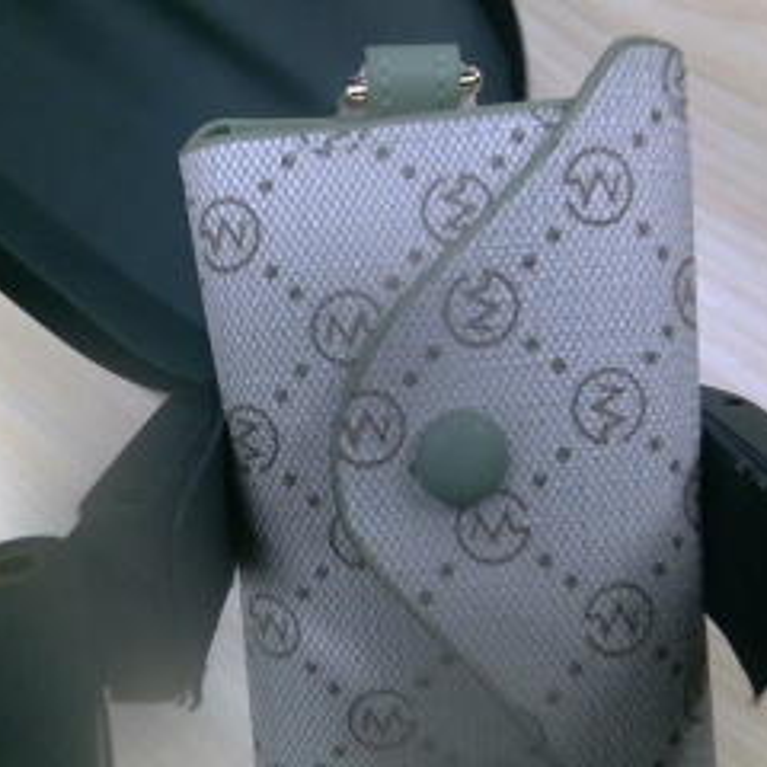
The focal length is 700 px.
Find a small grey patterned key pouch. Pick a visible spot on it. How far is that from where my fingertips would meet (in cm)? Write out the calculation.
Where the fingertips would meet: at (443, 423), depth ≈ 11.2 cm
Small grey patterned key pouch: at (449, 263), depth ≈ 7.5 cm
Forward = object depth − fingertip depth = 7.5 − 11.2 = -3.7 cm
Right of the fingertips ≈ -0.2 cm
Down from the fingertips ≈ -1.9 cm
Straight-line distance = √(forward² + right² + down²) = √((-3.7)² + (-0.2)² + (-1.9)²) = 4.2 cm
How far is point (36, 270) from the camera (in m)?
0.215
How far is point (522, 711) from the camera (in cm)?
8.1
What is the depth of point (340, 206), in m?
0.077
